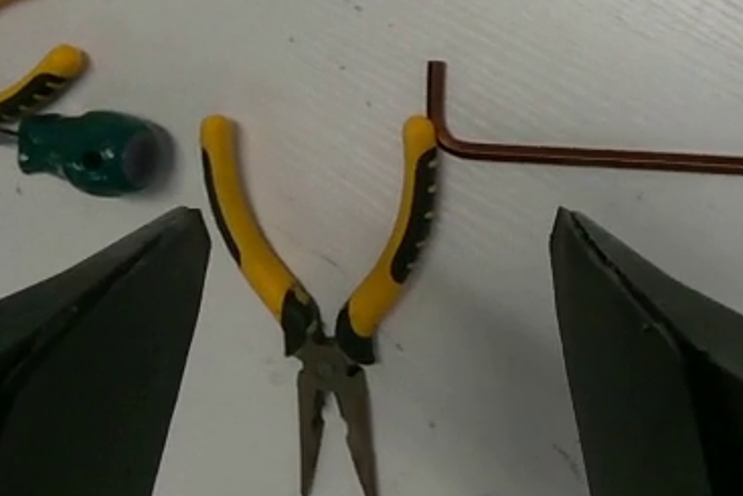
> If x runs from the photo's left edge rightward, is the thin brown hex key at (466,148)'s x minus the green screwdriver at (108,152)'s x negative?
no
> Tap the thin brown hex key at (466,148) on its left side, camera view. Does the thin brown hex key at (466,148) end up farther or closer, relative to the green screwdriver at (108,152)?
farther
